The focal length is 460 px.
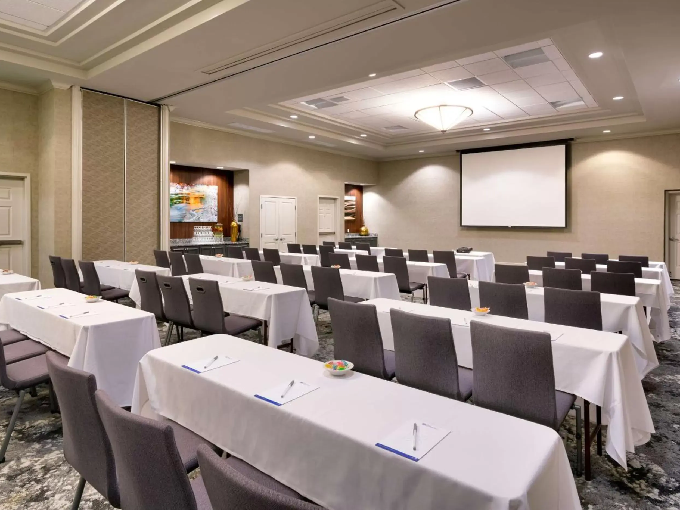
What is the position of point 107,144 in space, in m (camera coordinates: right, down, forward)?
(-3.98, -1.89, 7.61)

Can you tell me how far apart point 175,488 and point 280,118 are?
972 centimetres

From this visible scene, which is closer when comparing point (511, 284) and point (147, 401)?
point (147, 401)

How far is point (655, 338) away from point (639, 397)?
3.34 m

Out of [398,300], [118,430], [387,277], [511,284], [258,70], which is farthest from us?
[258,70]

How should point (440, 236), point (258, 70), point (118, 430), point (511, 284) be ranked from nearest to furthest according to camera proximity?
point (118, 430) → point (511, 284) → point (258, 70) → point (440, 236)

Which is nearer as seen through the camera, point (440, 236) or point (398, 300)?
point (398, 300)

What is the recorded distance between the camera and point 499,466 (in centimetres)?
135

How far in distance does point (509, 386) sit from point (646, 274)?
5.48 meters

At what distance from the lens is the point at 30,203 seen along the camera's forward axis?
7.52 metres

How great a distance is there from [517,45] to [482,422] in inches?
231

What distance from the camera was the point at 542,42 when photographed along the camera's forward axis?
6223 mm

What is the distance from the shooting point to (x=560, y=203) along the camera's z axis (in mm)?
12072

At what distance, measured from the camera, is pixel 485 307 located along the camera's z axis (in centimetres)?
355

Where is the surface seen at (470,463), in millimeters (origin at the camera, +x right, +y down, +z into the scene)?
(377, 606, 1354)

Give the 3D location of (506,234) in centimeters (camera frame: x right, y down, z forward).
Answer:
(463, -57, 1308)

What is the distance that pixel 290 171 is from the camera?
12.3 metres

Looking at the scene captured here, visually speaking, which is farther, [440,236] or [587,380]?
[440,236]

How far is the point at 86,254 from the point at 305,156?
6.78m

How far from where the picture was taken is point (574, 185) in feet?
39.7

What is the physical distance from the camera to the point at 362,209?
52.7 ft

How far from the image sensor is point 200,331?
13.7 feet

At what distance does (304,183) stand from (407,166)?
154 inches
